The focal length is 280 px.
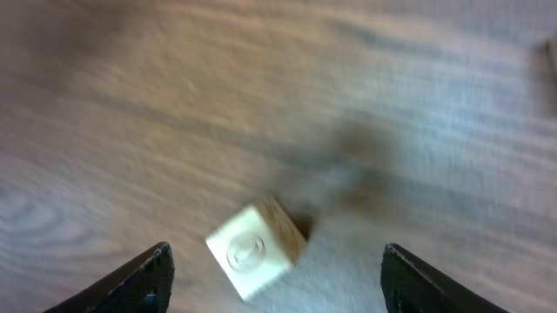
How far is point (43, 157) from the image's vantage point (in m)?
0.202

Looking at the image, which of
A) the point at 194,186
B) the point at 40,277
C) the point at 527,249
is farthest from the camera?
the point at 40,277

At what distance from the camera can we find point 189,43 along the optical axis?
16.5cm

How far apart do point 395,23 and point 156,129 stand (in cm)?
14.3

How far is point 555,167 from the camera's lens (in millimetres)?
112

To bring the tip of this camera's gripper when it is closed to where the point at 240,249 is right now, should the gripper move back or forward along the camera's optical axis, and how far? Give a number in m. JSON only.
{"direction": "forward", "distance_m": 0.025}

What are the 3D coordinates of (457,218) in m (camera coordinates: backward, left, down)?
(-0.122, -0.079, 0.028)

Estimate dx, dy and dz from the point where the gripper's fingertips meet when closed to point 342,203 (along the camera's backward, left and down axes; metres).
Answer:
(-0.043, -0.033, -0.012)

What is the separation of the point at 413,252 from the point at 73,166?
0.215 meters

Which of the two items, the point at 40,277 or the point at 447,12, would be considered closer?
the point at 447,12

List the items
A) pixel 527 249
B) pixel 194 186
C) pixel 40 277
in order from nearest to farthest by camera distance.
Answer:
1. pixel 527 249
2. pixel 194 186
3. pixel 40 277

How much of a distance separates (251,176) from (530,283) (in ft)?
0.424

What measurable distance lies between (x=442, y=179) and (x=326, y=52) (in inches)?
3.17

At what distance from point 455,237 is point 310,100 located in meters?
0.091

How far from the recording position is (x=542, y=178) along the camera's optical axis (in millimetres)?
113

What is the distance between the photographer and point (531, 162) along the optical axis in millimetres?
114

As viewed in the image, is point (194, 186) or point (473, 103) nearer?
point (473, 103)

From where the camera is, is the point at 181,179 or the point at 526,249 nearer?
the point at 526,249

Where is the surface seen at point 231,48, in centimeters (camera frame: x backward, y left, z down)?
(-15.7, 2.5, -6.0)

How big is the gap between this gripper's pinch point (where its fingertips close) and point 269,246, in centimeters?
2.3

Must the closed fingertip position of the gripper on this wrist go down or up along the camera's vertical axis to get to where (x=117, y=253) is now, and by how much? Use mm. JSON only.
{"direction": "down", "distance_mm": 28}

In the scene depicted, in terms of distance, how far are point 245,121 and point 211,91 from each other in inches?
1.10

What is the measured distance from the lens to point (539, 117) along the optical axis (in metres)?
0.114

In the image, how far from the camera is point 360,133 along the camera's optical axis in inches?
5.33

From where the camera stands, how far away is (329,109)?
140mm

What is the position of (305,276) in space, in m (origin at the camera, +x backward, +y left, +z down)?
(-0.143, -0.015, 0.061)

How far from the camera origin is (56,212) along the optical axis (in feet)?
0.648
